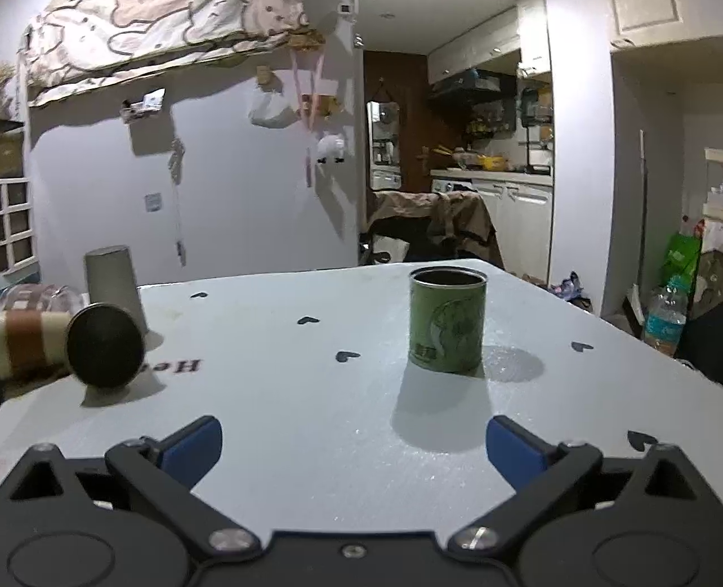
What's the range from the camera to point column 533, row 17?
A. 0.61 m
B. 1.74 m
C. 0.36 m
D. 1.03 m
B. 1.74 m
Compare the depth of point column 594, row 214 and point column 134, row 131; which is closer to the camera?
A. point column 134, row 131
B. point column 594, row 214
A. point column 134, row 131
Need depth of point column 353, row 75 from the camera.
A. 1.23 m
B. 5.45 m
C. 0.59 m
D. 2.59 m
A. 1.23 m
Estimate the distance between the camera and point column 191, row 251.
A. 2.45 m
B. 1.28 m
B. 1.28 m
At what distance from the camera does point column 161, row 111 appear?
A. 0.68 m
B. 1.13 m
C. 0.41 m
D. 1.87 m
B. 1.13 m
dist point column 148, row 70 to point column 594, row 214?
A. 1.81 m
B. 3.35 m
A. 1.81 m
Point column 353, row 75 from point column 533, row 17, distance?
A. 2.59 m
B. 1.31 m
C. 5.12 m
B. 1.31 m
